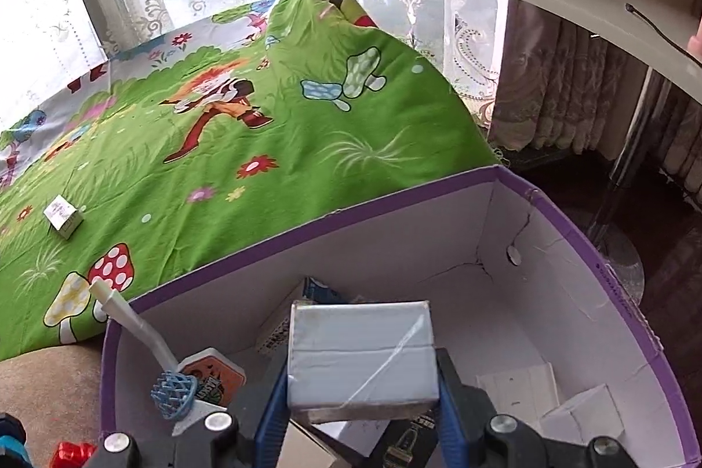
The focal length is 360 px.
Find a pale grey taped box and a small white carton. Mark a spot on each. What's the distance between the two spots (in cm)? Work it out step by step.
Pale grey taped box: at (360, 358), depth ≈ 10.3 cm
Small white carton: at (63, 215), depth ≈ 27.1 cm
Offset across the image ≈ 31.9 cm
Depth offset = 27.1 − 10.3 = 16.8 cm
Straight-line distance = √(offset across the image² + depth offset²) = √(31.9² + 16.8²) = 36.1 cm
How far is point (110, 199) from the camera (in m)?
0.29
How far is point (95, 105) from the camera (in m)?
0.50
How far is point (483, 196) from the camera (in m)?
0.25
